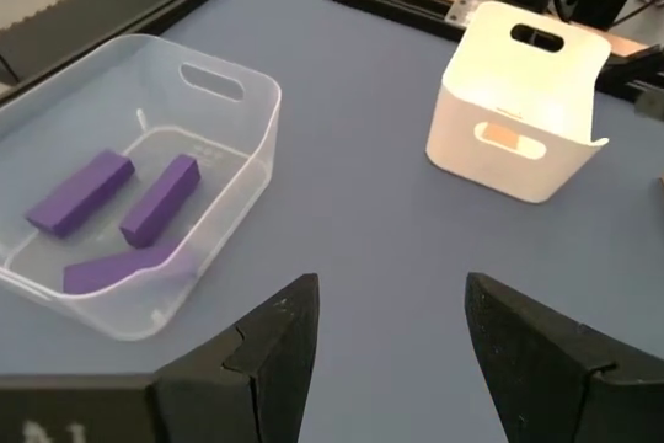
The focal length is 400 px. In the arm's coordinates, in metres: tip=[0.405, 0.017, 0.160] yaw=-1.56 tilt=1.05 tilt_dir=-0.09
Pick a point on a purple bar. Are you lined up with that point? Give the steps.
Purple bar: pixel (58, 215)
Spot straight below the gripper: (329, 430)
Offset right in the image ≈ -0.194 m
Offset up in the image ≈ 0.120 m
Image right, in the arm's axes = (cos(yaw), sin(yaw)) = (cos(-1.56), sin(-1.56)) = (0.011, -1.000)
Image up, in the arm's axes = (-sin(yaw), cos(yaw)) = (1.000, 0.011)
Move = offset right * image right + offset up * image up = -0.194 * (0.011, -1.000) + 0.120 * (1.000, 0.011) = (0.118, 0.195) m
Target = tip + move = (0.405, 0.017) + (0.118, 0.195) = (0.523, 0.212) m
Length of the move = sqrt(0.118^2 + 0.195^2) = 0.228 m
Lined up (within 0.02 m)? 0.228 >= 0.02, so no
